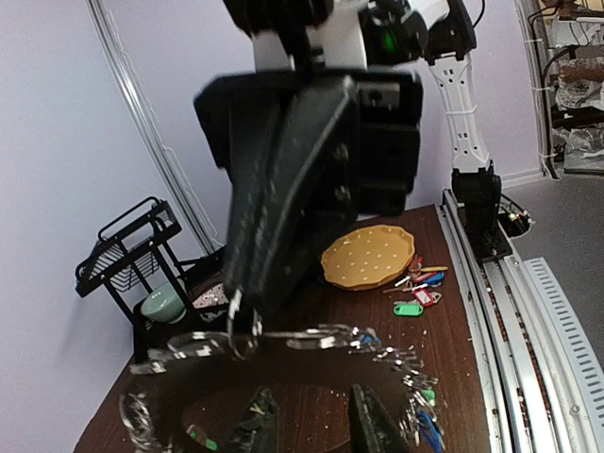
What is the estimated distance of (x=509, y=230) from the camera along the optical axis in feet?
1.76

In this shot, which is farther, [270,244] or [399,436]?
[270,244]

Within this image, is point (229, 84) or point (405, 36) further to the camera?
point (405, 36)

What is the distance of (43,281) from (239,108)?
63.5cm

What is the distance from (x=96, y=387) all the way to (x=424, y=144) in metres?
0.93

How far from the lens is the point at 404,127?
12.4 cm

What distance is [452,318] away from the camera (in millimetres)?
432

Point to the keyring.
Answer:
[321, 338]

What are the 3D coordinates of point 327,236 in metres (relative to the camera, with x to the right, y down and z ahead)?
(0.007, 0.000, 0.129)

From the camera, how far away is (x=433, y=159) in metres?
0.72

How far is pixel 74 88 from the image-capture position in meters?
0.59

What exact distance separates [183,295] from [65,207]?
0.37m

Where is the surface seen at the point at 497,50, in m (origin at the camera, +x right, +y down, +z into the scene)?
(0.422, -0.420, 0.549)

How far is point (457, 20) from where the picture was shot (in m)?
0.34

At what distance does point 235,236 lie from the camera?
91mm

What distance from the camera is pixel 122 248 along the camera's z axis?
2.134 ft

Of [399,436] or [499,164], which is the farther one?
[499,164]

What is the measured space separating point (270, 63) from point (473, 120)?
1.357 ft
